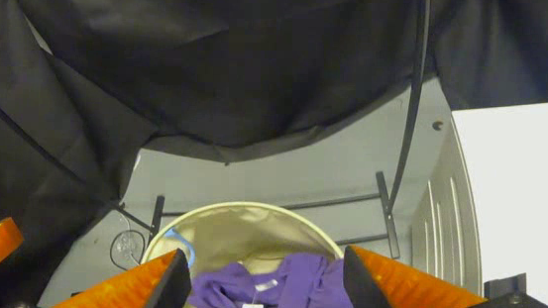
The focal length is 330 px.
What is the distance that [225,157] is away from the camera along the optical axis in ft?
5.130

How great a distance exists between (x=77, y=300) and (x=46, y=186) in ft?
4.803

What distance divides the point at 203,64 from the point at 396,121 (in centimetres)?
90.9

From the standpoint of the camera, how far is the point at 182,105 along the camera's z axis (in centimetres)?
123.1

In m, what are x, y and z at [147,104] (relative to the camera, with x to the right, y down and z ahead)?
(-0.519, -0.219, 1.212)

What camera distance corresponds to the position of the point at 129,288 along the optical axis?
11.2 centimetres

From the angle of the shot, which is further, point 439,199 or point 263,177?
point 263,177

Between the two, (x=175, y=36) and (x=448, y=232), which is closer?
(x=448, y=232)

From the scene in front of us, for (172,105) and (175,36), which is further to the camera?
(172,105)

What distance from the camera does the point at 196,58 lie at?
3.388ft

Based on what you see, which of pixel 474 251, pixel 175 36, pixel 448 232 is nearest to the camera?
pixel 474 251

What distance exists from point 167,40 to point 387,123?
1033 mm

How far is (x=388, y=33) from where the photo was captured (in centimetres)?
93.5

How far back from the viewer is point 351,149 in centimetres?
141.1

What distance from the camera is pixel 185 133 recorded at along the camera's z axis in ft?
4.687

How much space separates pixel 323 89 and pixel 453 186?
789 millimetres

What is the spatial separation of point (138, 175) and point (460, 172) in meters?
1.680

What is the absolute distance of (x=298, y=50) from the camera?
99.8 centimetres

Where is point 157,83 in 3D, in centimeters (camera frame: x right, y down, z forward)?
(-44.7, -29.5, 112.5)

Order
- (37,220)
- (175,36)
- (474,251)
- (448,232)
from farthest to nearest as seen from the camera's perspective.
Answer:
(37,220) → (175,36) → (448,232) → (474,251)

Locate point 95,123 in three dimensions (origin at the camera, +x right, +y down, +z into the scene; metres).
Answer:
(-0.838, -0.141, 1.324)

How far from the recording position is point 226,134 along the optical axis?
4.564 ft

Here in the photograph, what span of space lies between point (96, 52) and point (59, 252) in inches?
45.47
